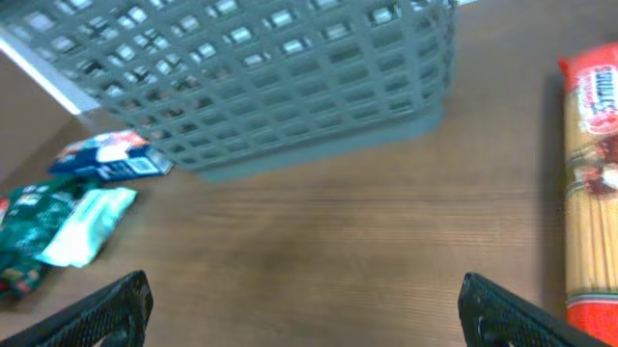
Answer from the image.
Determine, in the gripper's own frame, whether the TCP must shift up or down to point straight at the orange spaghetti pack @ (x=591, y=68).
up
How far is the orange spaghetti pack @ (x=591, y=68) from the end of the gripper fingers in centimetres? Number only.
31.4
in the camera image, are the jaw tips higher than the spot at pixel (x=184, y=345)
yes
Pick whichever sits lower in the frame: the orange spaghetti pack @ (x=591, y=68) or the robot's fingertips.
the robot's fingertips
